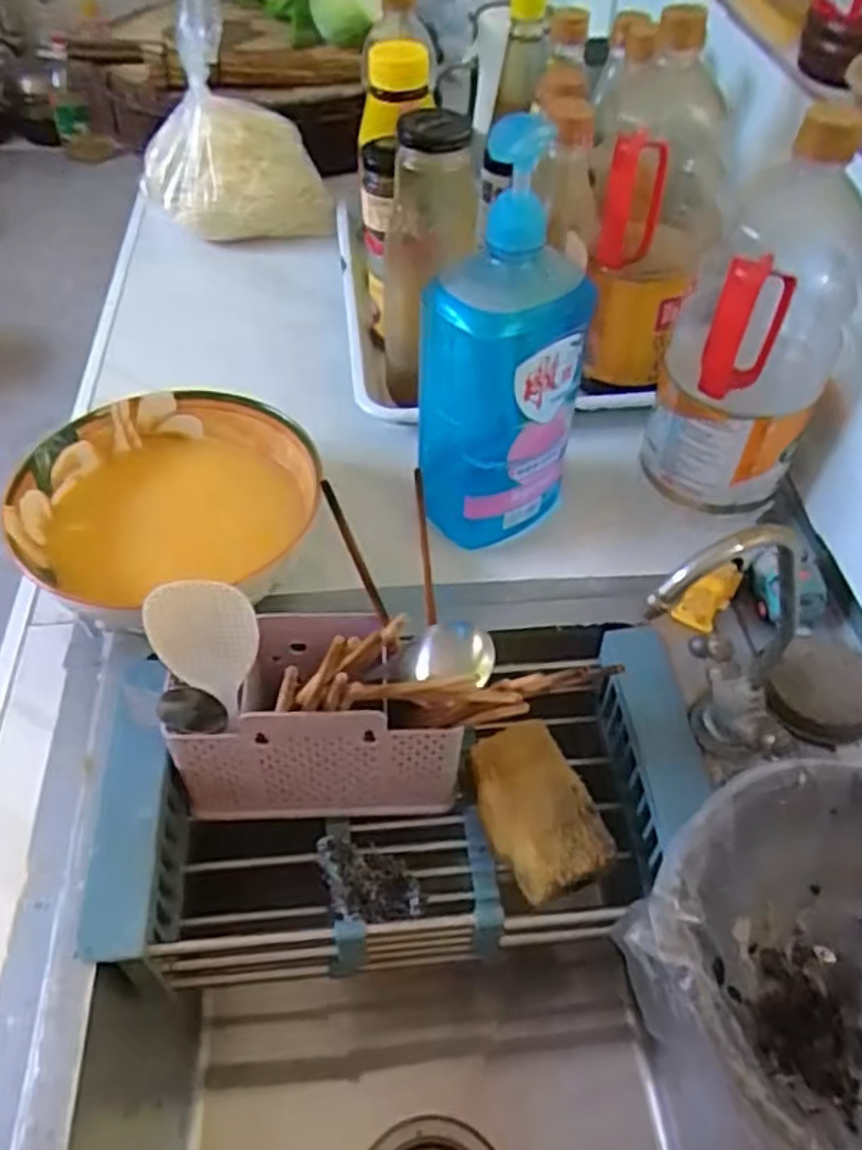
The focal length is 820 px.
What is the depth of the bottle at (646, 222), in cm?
65.8
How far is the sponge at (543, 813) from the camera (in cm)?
54.1
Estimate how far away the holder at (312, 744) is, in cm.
54.0
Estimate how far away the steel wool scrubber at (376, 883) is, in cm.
52.0
